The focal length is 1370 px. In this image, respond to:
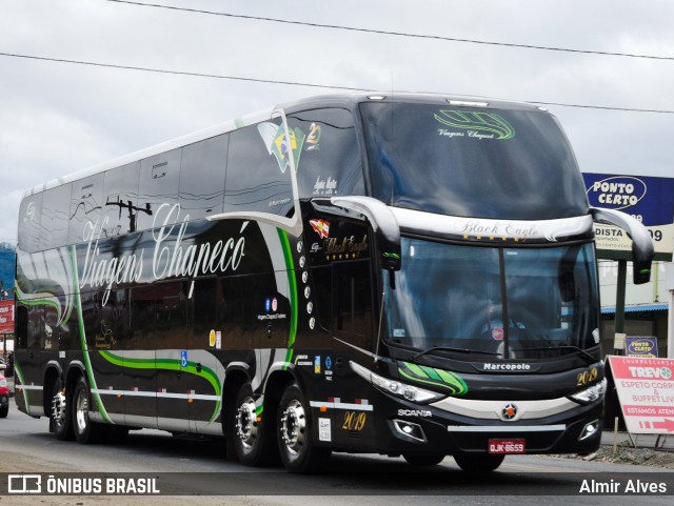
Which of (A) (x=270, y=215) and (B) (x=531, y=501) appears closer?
(B) (x=531, y=501)

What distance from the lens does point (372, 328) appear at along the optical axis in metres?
14.7

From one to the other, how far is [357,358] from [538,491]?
2403mm

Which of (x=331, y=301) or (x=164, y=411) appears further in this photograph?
(x=164, y=411)

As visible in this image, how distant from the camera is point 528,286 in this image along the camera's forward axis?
14.8 metres

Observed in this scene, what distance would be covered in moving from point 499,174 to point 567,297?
1.55 metres

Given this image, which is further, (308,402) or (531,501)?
(308,402)

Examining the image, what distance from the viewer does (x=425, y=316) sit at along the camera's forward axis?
47.6ft

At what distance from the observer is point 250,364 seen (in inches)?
696

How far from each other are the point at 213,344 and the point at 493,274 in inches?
215

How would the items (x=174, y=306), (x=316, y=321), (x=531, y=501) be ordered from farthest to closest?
(x=174, y=306) → (x=316, y=321) → (x=531, y=501)

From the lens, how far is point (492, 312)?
575 inches

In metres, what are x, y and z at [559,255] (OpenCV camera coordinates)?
(2.45, 0.02, 15.09)

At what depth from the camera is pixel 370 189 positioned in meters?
14.8

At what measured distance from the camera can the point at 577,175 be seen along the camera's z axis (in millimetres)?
15656

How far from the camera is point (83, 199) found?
2453 centimetres

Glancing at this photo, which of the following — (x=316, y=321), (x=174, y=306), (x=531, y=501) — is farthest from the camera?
(x=174, y=306)

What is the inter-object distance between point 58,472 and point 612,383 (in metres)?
8.93

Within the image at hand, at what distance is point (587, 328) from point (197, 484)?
468 centimetres

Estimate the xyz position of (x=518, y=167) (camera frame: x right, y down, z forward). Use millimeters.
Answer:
(2037, -957, 15375)

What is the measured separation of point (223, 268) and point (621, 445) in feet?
25.7

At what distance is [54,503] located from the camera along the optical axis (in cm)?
1309

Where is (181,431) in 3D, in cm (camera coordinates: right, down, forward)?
(-227, 262, 2003)
